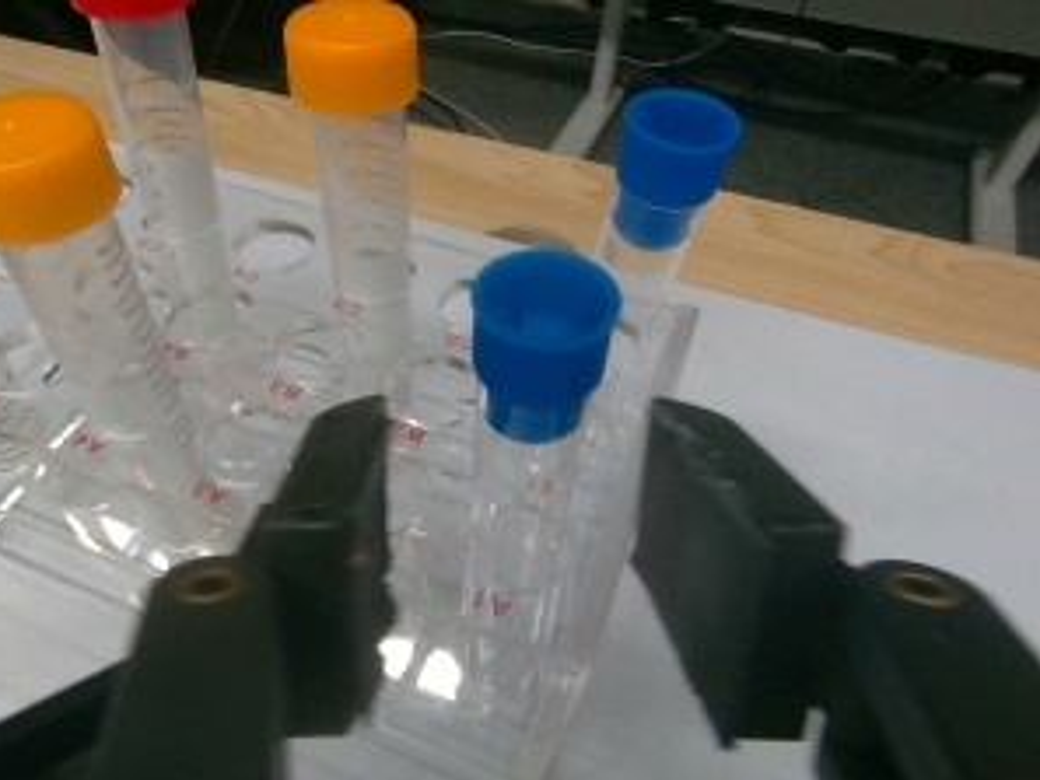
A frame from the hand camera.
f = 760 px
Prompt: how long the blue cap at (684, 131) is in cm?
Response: 2 centimetres

